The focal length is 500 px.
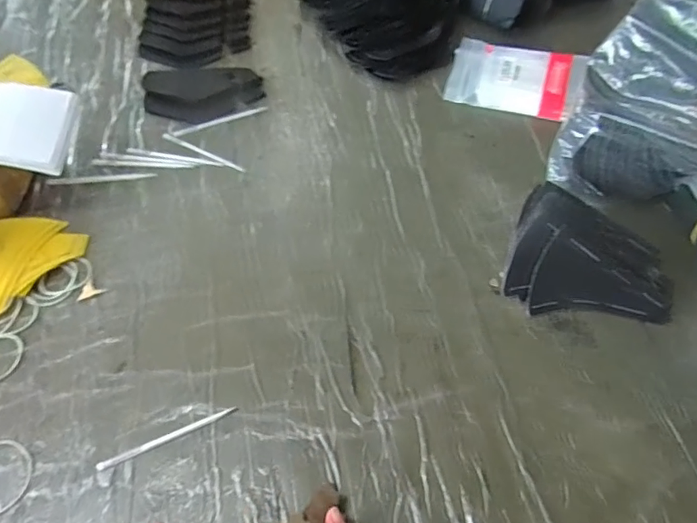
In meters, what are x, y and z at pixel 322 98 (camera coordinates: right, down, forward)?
(-0.031, -0.201, 0.621)

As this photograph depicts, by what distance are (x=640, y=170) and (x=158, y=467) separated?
510mm

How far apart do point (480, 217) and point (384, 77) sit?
0.239 m

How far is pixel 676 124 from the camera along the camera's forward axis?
17.73 inches

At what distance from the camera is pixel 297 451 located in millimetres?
402

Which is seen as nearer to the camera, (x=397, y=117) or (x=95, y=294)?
(x=95, y=294)

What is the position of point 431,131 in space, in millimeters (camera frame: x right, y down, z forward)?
(98, -154, 592)

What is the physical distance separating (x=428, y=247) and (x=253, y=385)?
21.3 centimetres

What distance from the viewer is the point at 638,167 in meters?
0.486

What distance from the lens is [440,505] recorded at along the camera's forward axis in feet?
1.235

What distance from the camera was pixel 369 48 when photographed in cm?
65.2

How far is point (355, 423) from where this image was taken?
1.351ft

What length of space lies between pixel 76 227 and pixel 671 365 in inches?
22.94

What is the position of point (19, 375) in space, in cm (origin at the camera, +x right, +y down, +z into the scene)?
(-28.1, 9.7, 43.8)

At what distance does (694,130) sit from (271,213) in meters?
0.407

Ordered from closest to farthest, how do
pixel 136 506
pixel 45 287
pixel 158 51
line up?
pixel 136 506
pixel 45 287
pixel 158 51

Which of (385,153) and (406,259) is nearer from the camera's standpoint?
(406,259)

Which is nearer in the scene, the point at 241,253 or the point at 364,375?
the point at 364,375

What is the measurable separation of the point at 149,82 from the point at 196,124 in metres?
0.101

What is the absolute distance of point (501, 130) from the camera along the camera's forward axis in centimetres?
59.1

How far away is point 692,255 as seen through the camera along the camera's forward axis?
47.3 centimetres

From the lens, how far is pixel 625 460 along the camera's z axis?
0.389 meters

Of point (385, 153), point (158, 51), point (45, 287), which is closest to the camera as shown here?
point (45, 287)
